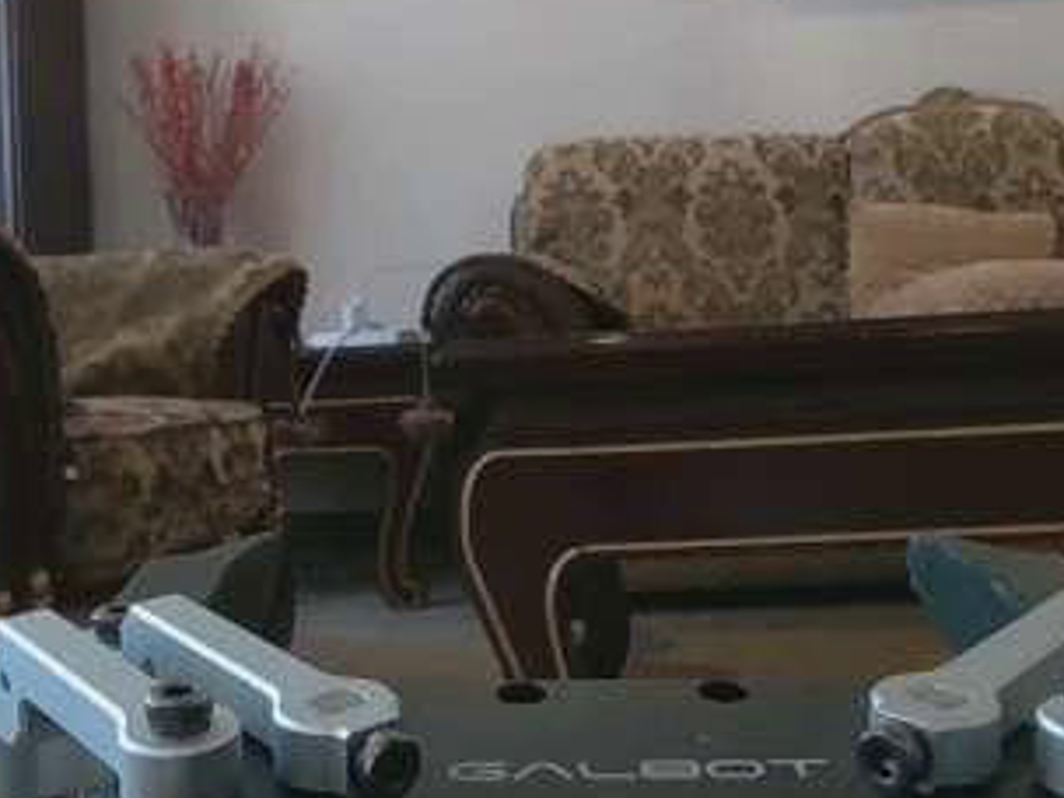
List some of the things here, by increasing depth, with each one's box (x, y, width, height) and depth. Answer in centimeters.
wooden side table: [280, 336, 147, 270]; 267.7 cm
beige cushion: [847, 203, 210, 115]; 301.3 cm
glass vase: [164, 192, 64, 56]; 342.7 cm

